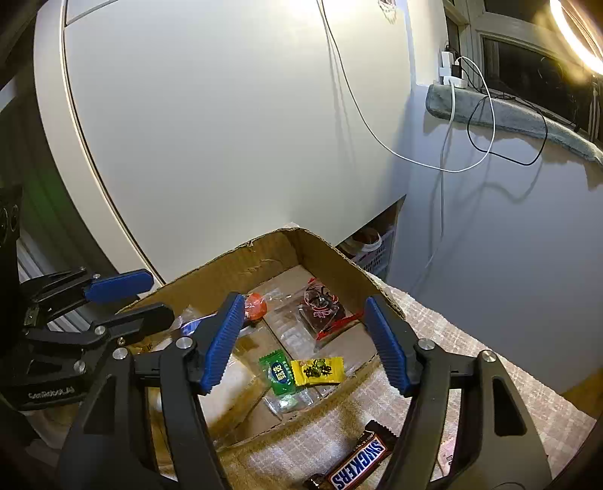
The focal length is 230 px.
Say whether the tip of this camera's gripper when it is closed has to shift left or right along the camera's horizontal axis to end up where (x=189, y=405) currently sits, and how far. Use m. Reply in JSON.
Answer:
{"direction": "left", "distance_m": 0.032}

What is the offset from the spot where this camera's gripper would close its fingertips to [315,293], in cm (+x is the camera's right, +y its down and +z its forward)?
(1.1, 1.5, 8.2)

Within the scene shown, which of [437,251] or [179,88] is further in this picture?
[437,251]

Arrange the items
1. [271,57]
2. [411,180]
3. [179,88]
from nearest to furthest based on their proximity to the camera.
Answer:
[179,88], [271,57], [411,180]

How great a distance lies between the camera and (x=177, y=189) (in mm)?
244

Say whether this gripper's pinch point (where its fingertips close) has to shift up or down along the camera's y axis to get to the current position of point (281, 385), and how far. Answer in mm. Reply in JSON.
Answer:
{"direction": "down", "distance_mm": 92}

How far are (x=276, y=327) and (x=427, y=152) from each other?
542mm

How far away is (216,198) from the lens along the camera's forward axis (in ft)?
0.93

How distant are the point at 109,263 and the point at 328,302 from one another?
260 mm

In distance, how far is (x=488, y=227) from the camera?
0.45 meters

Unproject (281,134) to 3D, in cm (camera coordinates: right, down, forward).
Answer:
(-2.9, -14.4, 30.2)

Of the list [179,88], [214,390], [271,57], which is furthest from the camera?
[271,57]

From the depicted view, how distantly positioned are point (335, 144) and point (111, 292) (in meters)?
0.38

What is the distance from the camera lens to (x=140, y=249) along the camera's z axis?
0.796ft

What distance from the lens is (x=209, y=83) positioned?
207 millimetres

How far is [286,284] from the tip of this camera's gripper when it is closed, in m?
0.14

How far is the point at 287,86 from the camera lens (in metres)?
0.27

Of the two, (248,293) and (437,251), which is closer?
(248,293)

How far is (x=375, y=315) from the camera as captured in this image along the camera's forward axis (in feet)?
0.31

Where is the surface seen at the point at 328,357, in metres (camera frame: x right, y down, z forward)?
(0.024, 0.110, 0.194)

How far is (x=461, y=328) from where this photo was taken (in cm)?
64.3

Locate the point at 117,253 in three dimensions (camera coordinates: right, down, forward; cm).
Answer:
(-22.2, 1.9, 21.2)

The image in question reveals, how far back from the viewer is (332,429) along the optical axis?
0.471 ft

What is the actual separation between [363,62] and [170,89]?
325 millimetres

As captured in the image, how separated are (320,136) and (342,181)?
109 mm

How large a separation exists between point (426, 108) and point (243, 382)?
59.9 centimetres
